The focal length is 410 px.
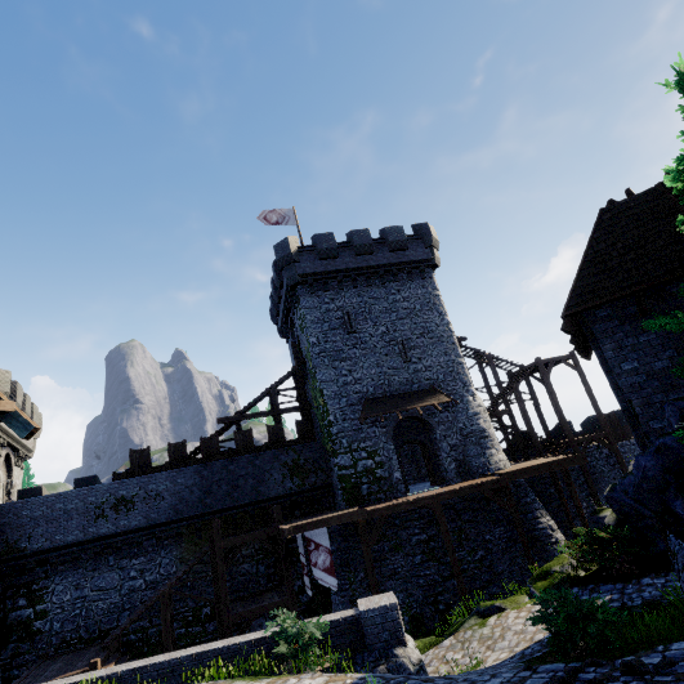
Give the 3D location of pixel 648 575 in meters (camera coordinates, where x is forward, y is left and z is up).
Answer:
(13.45, -9.26, -7.04)

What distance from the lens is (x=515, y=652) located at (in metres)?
11.5

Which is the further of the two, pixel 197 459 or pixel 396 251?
pixel 396 251

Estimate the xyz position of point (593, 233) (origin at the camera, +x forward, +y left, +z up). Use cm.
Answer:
(1269, -748, 326)

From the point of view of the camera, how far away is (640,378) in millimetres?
10908

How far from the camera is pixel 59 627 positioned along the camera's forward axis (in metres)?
19.7

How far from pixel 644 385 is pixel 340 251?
20106mm

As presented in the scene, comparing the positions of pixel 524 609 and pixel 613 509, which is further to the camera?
pixel 613 509

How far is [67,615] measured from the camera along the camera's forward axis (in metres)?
20.0

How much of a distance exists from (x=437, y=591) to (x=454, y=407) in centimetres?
989

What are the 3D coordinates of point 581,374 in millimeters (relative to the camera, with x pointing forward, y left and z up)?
(31608, -17515, -2290)

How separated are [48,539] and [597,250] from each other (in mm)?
26723

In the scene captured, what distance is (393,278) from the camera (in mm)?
28596

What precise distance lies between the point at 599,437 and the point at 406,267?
17904mm

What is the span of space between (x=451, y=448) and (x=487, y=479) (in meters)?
3.22

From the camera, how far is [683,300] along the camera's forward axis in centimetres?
1064

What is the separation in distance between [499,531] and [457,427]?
5.83 m

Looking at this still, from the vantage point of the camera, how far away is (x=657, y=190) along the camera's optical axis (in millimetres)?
12369

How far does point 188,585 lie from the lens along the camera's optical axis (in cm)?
2183

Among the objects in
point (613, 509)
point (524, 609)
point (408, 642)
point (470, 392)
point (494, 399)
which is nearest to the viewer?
point (408, 642)

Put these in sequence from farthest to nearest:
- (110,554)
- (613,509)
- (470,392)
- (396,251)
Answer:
(396,251) > (470,392) > (110,554) > (613,509)

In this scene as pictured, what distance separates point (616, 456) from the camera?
3000 centimetres

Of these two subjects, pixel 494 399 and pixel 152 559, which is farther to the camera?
pixel 494 399
